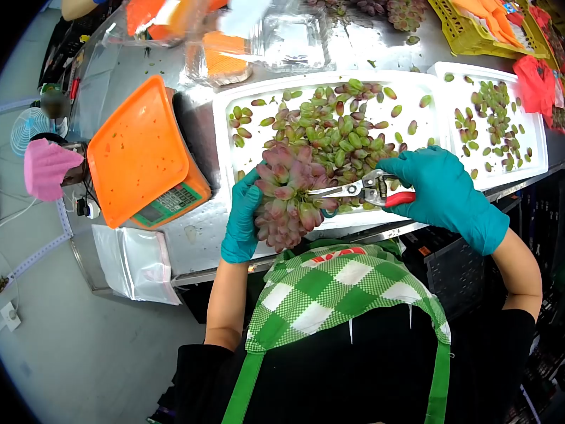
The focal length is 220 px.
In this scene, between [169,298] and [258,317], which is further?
[169,298]

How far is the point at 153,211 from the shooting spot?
1.459 feet

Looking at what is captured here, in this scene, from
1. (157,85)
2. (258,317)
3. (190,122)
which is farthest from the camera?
(190,122)

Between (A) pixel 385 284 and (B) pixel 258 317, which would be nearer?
(A) pixel 385 284

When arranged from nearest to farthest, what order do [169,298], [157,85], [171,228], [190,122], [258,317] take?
[258,317]
[157,85]
[190,122]
[171,228]
[169,298]

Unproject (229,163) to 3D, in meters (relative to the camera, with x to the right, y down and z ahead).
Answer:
(-0.104, -0.094, 0.409)

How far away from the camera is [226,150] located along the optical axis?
0.401 m

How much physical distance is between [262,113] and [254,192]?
239 millimetres

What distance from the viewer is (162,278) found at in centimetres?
54.0

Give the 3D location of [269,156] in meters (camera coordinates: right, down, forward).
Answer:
(-0.016, -0.066, 0.257)

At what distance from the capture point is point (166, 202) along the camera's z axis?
430mm

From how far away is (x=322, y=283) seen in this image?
199 mm

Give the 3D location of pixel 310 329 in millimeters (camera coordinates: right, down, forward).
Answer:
(22, 98, 160)

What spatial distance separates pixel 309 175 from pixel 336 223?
181 mm

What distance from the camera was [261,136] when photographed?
1.361ft

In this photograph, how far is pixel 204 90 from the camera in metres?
0.432

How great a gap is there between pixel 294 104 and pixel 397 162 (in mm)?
261

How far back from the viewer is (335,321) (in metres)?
0.153

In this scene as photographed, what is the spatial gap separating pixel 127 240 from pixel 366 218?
2.133 ft

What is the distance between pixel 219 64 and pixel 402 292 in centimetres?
49.5

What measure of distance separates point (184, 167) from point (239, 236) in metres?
0.163

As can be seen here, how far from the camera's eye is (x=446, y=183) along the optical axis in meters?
0.154

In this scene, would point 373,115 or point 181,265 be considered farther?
point 181,265
